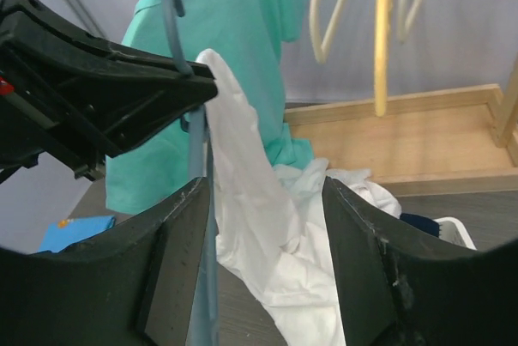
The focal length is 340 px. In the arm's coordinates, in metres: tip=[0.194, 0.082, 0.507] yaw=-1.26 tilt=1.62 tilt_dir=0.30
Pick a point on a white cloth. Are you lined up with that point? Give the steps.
White cloth: at (273, 245)
Spot straight below the gripper: below the image
Offset right in the image ≈ -0.070 m
Offset up in the image ≈ 0.109 m
Image right, in the arm's axes = (cos(yaw), sin(yaw)) = (cos(-1.26), sin(-1.26)) = (0.306, -0.952)
Image up, in the arm's axes = (-sin(yaw), cos(yaw)) = (0.952, 0.306)
Move = offset right * image right + offset up * image up = -0.070 * (0.306, -0.952) + 0.109 * (0.952, 0.306) = (0.082, 0.100) m
New position = tip + move = (0.194, 0.082) + (0.082, 0.100) = (0.276, 0.182) m
Length of the move = sqrt(0.082^2 + 0.100^2) = 0.129 m
Lined up (within 0.02 m)? 0.129 >= 0.02, so no
